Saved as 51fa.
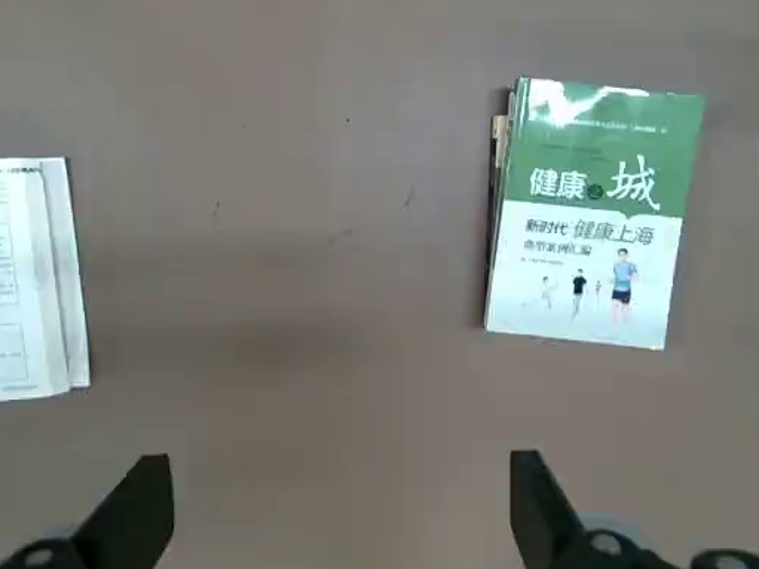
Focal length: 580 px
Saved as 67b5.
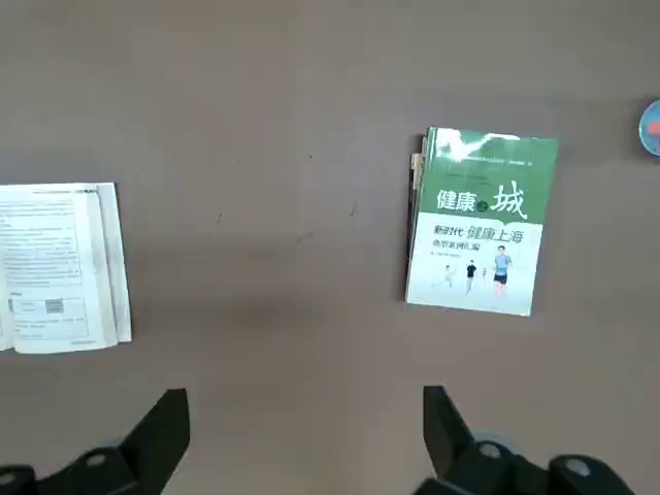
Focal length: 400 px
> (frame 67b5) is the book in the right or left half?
right
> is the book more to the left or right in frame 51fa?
right
